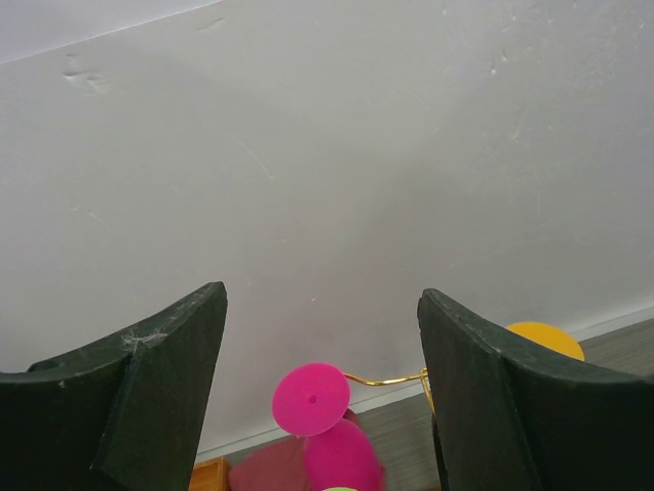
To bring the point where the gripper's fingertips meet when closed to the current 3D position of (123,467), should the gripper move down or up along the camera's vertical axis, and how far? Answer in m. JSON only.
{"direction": "down", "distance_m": 0.025}

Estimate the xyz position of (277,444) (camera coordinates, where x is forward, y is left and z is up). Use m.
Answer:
(0.600, 0.075, -0.296)

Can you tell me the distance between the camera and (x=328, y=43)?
371 millimetres

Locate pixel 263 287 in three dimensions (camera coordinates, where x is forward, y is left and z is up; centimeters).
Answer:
(50.8, 8.1, -5.1)

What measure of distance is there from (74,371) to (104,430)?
0.011 m

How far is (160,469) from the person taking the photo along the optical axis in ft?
0.299

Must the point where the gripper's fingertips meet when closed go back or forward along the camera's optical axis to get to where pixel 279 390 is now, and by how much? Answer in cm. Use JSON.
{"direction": "forward", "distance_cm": 25.4}

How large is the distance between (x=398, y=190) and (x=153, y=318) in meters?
0.392

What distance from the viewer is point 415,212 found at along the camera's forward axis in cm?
48.8

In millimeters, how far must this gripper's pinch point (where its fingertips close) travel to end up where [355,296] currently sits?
398

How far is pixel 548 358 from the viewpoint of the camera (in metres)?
0.081

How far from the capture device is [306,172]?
1.429ft

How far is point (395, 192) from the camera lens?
46.8 centimetres

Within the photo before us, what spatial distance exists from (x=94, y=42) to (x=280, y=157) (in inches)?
7.45

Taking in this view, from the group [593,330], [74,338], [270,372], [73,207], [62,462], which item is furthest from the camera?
[593,330]

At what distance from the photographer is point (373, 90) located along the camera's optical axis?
0.401 m

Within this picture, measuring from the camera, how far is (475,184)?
1.577 feet

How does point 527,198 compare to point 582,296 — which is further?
point 582,296

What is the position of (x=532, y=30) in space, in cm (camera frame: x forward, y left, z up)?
(39.5, -20.5, 21.7)

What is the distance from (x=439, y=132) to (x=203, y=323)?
384mm

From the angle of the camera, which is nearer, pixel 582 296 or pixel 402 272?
pixel 402 272

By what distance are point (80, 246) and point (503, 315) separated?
0.583 metres

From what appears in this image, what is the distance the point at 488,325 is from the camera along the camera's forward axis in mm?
102

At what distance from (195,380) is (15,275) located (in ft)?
1.458

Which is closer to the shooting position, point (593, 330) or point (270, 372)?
point (270, 372)

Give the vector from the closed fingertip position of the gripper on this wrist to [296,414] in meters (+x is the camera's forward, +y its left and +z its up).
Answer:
(0.228, 0.026, -0.141)

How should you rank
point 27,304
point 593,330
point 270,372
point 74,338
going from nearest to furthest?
point 27,304
point 74,338
point 270,372
point 593,330
